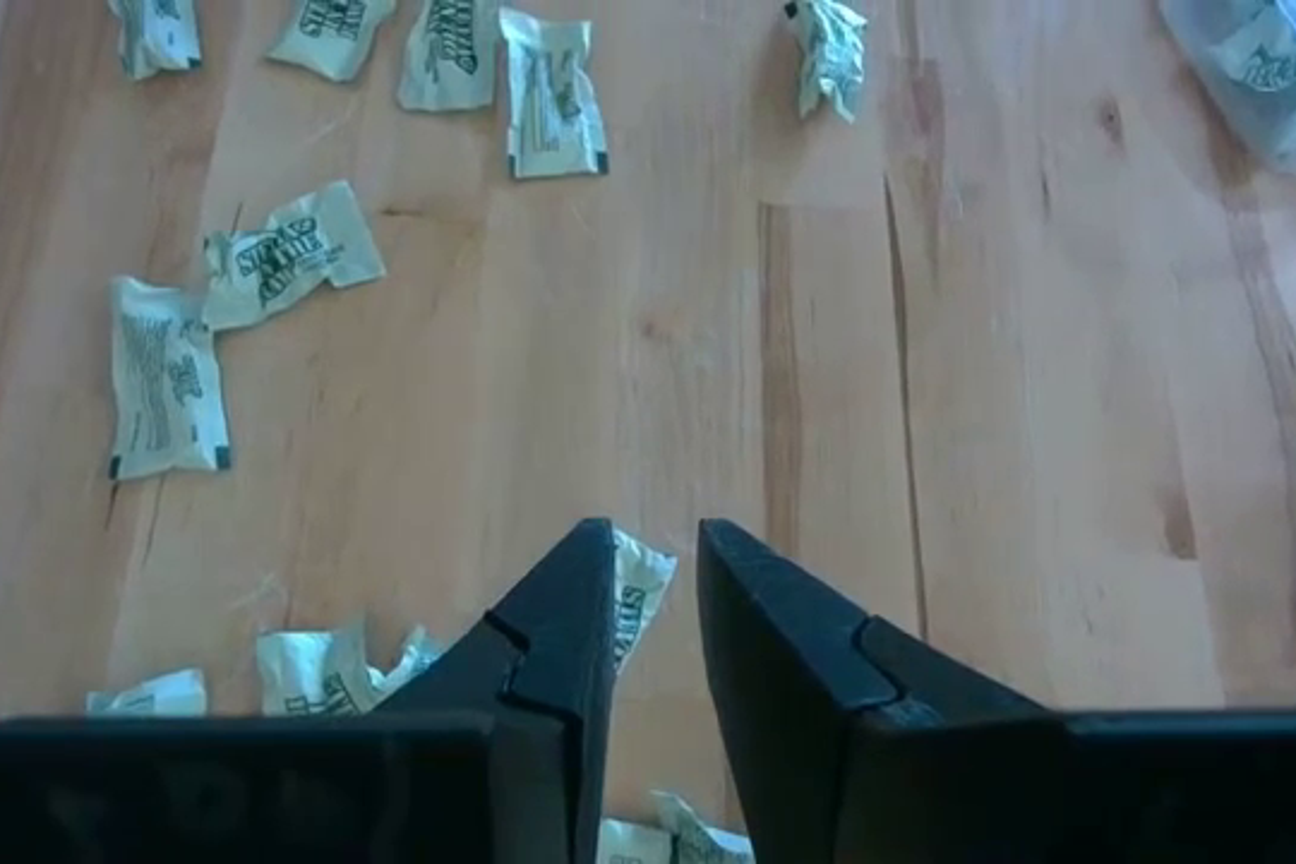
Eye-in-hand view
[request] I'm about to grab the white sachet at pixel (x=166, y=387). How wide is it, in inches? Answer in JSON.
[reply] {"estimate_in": 1.2}
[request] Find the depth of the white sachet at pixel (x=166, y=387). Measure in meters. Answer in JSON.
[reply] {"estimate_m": 0.220}
